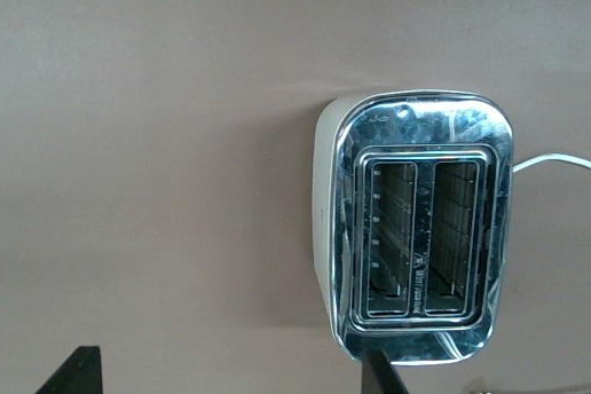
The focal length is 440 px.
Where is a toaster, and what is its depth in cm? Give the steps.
Position in the image: (416, 223)
Edge pixels: (412, 91), (412, 363)
Size in the image = 363 - 91 = 272 px
True size: about 24.0 cm
Distance from the camera = focal length * true size / size in the image = 440 * 24.0 / 272 = 38.8 cm
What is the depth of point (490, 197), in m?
0.373
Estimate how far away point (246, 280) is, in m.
0.581
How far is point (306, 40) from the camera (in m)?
0.516
